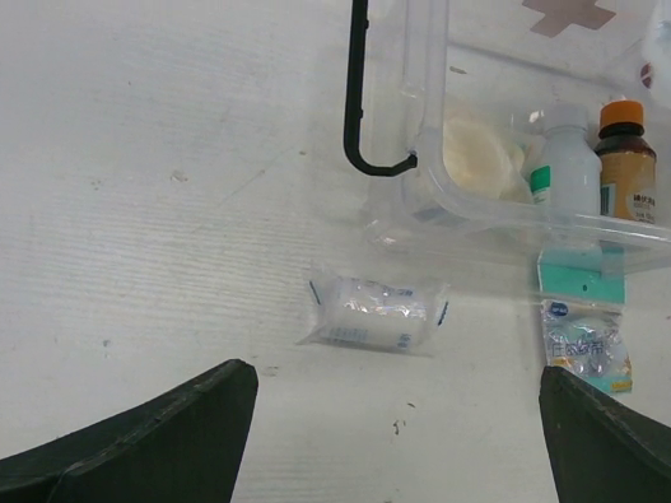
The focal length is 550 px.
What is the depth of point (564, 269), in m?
0.374
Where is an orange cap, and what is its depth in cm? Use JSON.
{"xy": [624, 111], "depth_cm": 37.3}
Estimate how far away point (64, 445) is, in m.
0.088
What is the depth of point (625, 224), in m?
0.253
